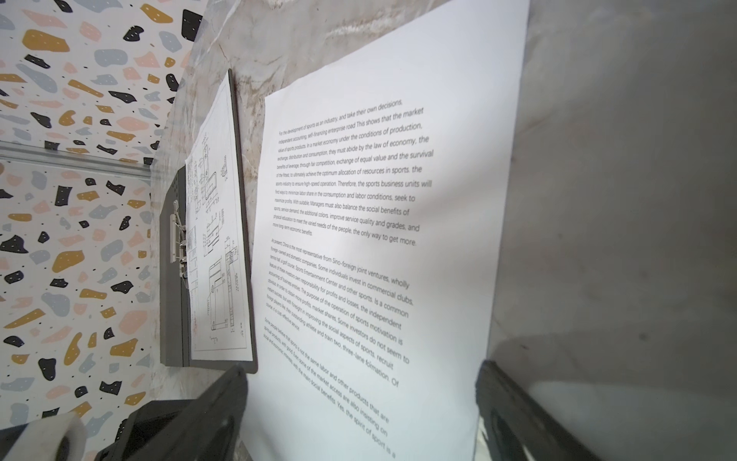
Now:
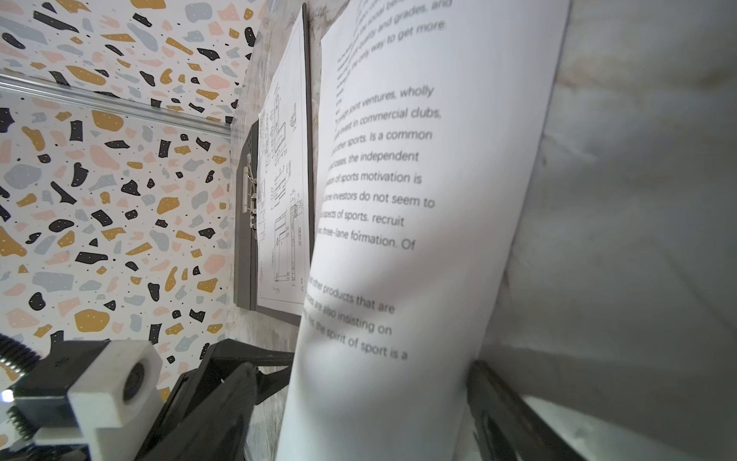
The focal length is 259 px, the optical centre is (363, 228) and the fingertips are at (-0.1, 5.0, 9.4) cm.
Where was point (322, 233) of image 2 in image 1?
[267, 275]
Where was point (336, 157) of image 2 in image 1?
[278, 207]
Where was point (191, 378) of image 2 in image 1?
[113, 452]
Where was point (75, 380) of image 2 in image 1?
out of view
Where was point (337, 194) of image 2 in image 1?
[283, 238]
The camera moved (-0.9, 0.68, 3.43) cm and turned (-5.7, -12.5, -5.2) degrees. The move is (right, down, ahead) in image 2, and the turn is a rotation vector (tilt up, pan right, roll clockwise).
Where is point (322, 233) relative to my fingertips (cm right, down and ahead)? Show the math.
In image 1: (267, 275)
Lens distortion: small, but non-square pixels can throw off triangulation
Estimated depth ~ 11.9 cm
Right of the camera = (x - centre x) * depth / focal length = (322 - 363) * 11.9 / 259 = -1.9 cm
Down from the camera = (y - centre y) * depth / focal length = (233 - 228) * 11.9 / 259 = 0.2 cm
Offset = (right, down, depth) - fingertips = (-1.9, 0.2, 11.9) - (-0.1, 5.0, 9.4) = (-1.8, -4.8, 2.5) cm
Between the fingers? no
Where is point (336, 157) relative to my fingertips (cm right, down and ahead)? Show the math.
In image 1: (278, 207)
Lens distortion: small, but non-square pixels can throw off triangulation
Estimated depth ~ 12.3 cm
Right of the camera ~ -1.3 cm
Down from the camera ~ -3.2 cm
Offset = (right, down, depth) - fingertips = (-1.3, -3.2, 12.3) - (-0.1, 5.0, 9.4) = (-1.2, -8.2, 2.9) cm
Between the fingers? no
